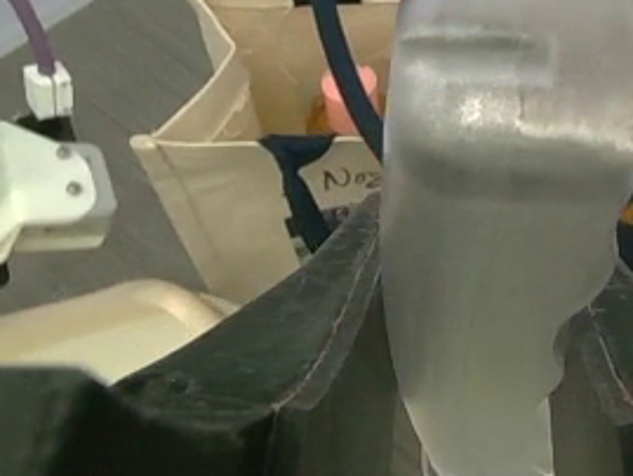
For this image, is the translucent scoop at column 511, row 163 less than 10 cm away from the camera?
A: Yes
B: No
A: Yes
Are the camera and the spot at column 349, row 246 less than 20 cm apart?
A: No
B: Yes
B: Yes
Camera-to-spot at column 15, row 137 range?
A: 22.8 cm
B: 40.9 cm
B: 40.9 cm
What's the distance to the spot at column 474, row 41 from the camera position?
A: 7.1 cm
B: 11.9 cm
A: 7.1 cm
